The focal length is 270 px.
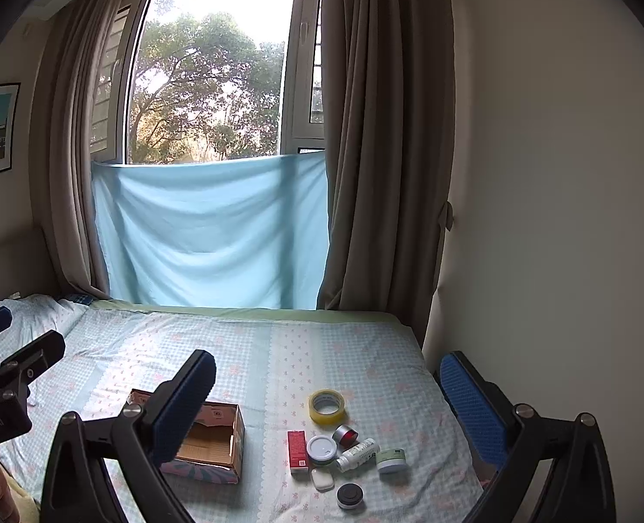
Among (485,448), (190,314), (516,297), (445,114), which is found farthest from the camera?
(190,314)

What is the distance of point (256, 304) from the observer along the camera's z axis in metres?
1.29

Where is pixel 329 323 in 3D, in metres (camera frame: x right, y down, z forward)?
(0.028, 0.233, 0.983)

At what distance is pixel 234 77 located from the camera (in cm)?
97.7

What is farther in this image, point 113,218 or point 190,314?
point 113,218

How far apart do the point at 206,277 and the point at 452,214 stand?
1.12 metres

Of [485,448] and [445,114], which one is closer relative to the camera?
[485,448]

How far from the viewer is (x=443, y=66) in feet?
2.38

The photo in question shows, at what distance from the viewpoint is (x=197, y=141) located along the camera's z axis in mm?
1063

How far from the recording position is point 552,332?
0.42 metres

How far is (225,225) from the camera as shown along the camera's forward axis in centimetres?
114.2

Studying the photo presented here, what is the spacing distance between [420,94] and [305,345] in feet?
3.26

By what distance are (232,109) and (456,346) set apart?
4.476 ft

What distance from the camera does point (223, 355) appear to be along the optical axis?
806 mm

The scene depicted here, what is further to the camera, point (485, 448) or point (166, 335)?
point (166, 335)

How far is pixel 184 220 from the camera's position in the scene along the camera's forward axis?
1115mm

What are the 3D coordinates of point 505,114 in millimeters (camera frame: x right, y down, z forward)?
(531, -441, 556)

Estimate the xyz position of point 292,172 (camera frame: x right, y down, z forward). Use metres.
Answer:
(-0.128, -0.381, 1.096)

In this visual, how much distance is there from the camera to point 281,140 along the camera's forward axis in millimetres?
1064

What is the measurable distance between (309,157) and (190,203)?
0.57 metres

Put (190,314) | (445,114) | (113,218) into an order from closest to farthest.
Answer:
(445,114)
(190,314)
(113,218)

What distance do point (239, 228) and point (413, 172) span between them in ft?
2.52

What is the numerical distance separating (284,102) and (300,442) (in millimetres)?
1224
